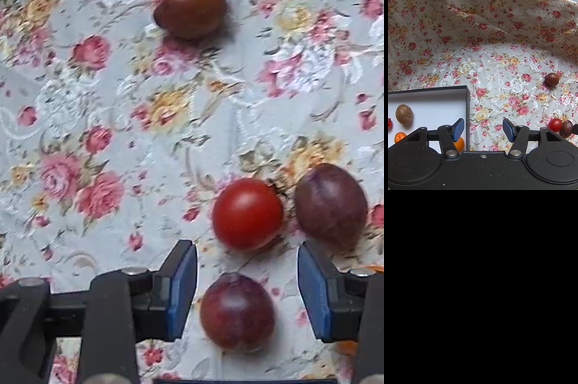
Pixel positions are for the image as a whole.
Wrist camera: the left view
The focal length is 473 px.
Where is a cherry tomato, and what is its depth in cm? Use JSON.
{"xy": [248, 214], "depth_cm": 20.5}
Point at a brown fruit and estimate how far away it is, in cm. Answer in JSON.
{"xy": [191, 6], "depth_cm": 23.4}
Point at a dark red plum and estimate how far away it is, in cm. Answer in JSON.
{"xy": [238, 312], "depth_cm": 19.2}
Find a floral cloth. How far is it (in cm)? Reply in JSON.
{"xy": [45, 100], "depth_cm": 26.2}
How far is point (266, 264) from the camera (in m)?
0.223
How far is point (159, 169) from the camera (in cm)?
24.2
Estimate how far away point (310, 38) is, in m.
0.247
